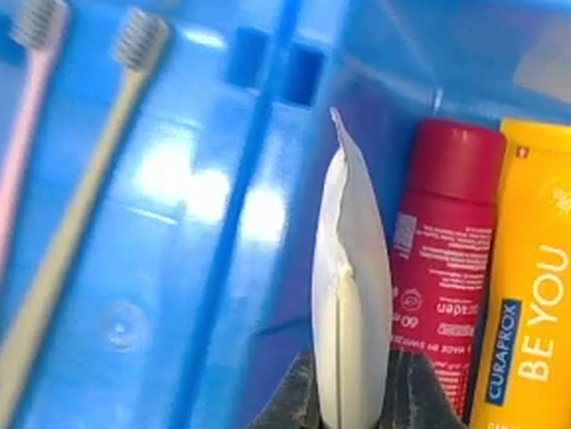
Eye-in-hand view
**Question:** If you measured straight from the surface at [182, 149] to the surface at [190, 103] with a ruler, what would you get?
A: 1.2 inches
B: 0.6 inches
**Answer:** B

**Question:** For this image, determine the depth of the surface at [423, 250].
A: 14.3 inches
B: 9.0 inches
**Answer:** B

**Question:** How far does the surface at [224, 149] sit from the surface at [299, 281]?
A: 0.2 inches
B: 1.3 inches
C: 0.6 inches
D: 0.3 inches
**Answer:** B

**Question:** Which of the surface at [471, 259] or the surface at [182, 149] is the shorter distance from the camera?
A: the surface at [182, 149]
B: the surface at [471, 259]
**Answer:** B

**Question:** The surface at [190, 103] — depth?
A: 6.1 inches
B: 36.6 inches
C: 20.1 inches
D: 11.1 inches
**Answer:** D

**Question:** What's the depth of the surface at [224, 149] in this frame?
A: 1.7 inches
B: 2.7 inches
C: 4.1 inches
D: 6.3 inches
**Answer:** D

